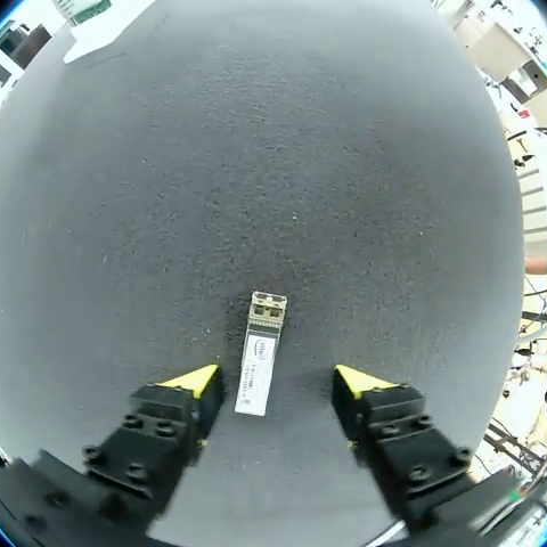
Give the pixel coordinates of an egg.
egg not found
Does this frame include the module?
yes
